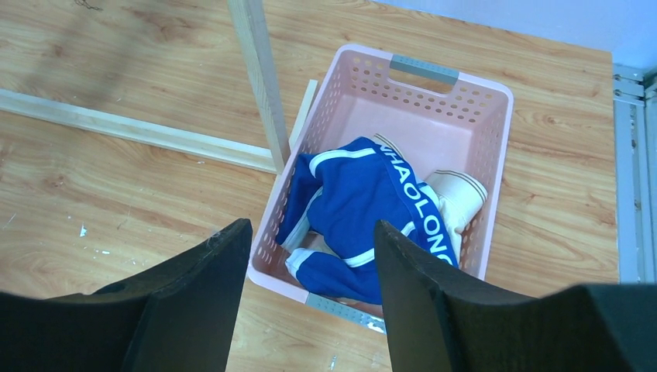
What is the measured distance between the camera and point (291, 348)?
34.9cm

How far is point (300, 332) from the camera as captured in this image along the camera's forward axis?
355 millimetres

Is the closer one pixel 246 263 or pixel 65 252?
pixel 246 263

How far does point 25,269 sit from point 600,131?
2.435 feet

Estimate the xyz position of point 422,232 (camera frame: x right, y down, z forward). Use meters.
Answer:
(0.094, 0.046, 0.323)

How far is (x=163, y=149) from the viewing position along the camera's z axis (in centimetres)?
43.8

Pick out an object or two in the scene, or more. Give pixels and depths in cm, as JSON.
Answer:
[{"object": "blue boxer briefs", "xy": [364, 210], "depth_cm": 31.5}, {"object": "pink basket", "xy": [388, 105], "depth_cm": 45.7}, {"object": "cream-white briefs", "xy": [458, 198], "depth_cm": 32.9}]

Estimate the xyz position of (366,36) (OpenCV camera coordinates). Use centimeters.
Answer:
(6.3, -22.9, 51.3)

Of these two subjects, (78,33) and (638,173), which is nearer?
(638,173)

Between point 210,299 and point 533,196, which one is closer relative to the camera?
point 210,299

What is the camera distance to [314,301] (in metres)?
0.289

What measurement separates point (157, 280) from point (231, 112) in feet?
1.343

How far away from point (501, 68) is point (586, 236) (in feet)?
0.845

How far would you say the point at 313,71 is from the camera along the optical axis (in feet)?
1.597

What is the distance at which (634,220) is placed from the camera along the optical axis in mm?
424

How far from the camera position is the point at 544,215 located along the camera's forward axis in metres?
0.405

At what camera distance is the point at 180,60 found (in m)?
0.495

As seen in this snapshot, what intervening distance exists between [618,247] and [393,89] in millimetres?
336
